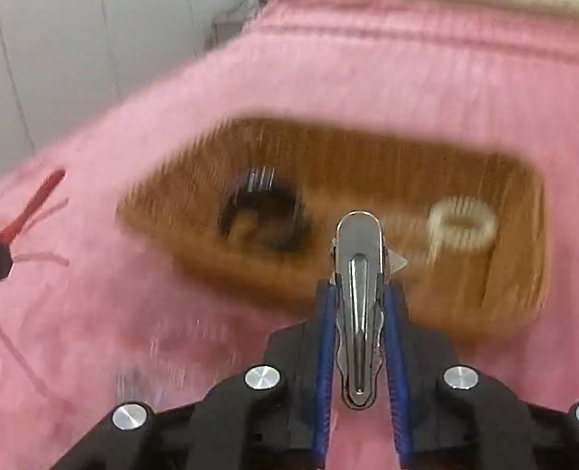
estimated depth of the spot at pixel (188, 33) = 164.8 centimeters
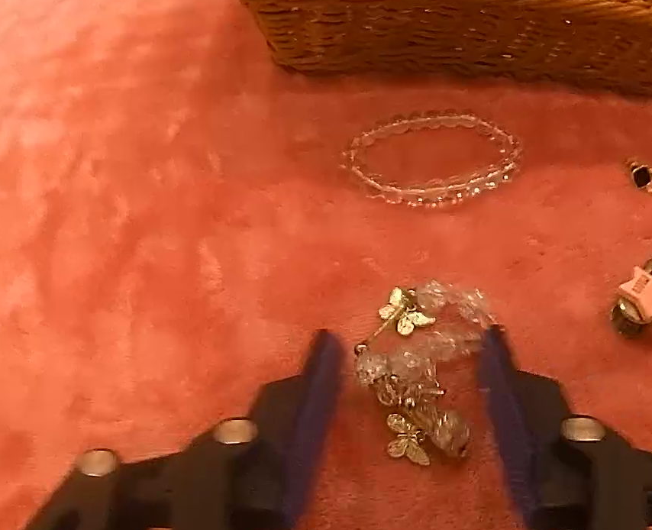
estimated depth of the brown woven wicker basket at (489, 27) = 17.4 centimeters
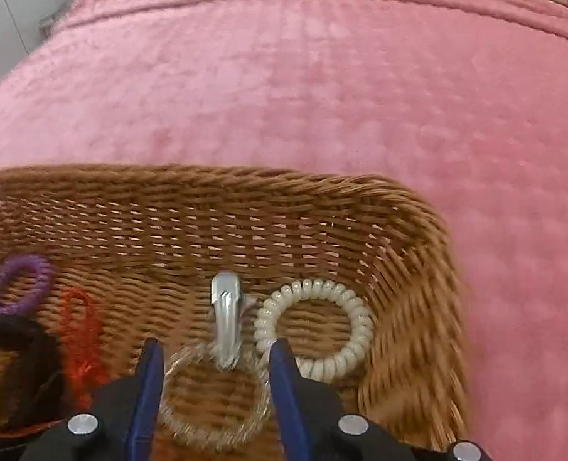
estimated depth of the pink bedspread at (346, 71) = 39.2 centimeters
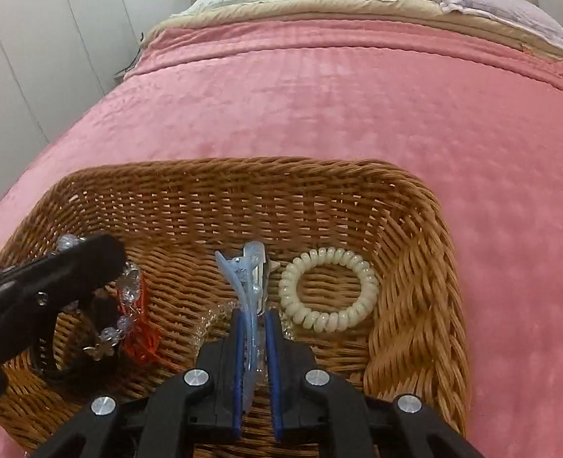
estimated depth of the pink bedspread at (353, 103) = 36.1 centimeters
